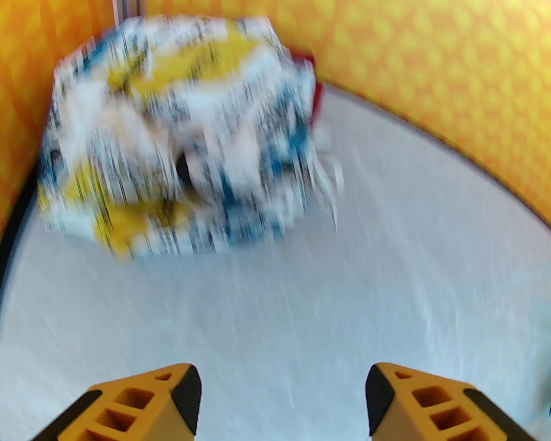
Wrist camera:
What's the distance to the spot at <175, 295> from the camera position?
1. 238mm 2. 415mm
1.
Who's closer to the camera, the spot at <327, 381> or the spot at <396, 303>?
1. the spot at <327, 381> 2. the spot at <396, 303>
1.
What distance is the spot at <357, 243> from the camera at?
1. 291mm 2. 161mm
1.
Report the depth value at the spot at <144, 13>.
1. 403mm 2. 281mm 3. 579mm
2.
